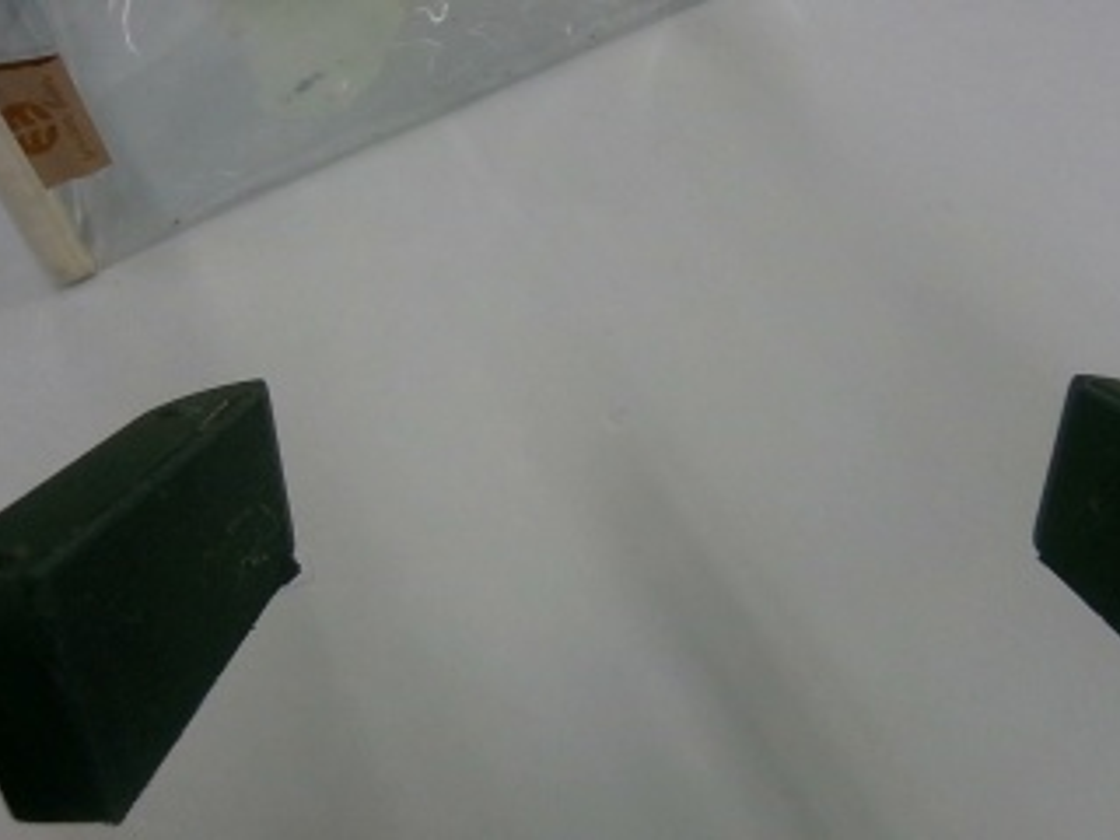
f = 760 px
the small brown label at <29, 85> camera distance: 18 centimeters
